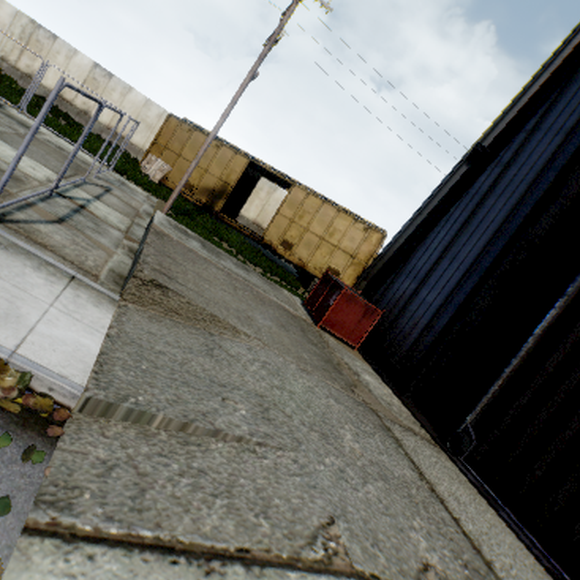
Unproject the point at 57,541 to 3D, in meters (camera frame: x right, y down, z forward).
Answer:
(-1.46, 1.56, 3.10)

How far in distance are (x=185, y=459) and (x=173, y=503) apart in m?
0.59

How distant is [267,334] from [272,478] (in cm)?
419

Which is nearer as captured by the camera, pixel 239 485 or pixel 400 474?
pixel 239 485

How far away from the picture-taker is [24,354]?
4.38 m

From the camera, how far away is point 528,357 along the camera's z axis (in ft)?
28.8

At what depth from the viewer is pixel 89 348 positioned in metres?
5.25

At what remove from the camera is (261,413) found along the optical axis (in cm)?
553

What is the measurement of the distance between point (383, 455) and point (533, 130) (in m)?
9.37

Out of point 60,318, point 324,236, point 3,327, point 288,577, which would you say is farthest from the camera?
point 324,236

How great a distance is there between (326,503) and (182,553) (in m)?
1.47

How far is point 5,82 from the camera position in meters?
22.6

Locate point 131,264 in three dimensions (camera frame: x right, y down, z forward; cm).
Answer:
(-293, -47, 906)

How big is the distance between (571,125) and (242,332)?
8.66 meters

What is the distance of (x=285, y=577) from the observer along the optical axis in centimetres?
347

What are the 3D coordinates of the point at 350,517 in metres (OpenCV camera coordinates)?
(0.49, 1.94, 4.45)

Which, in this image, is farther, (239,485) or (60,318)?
(60,318)

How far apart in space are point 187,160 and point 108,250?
17.6 m

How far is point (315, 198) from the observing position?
2468cm

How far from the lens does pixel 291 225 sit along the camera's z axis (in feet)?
81.3

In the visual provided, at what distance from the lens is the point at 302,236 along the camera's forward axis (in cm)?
2463

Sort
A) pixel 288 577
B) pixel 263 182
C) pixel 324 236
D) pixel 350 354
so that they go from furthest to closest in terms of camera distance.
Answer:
pixel 263 182, pixel 324 236, pixel 350 354, pixel 288 577
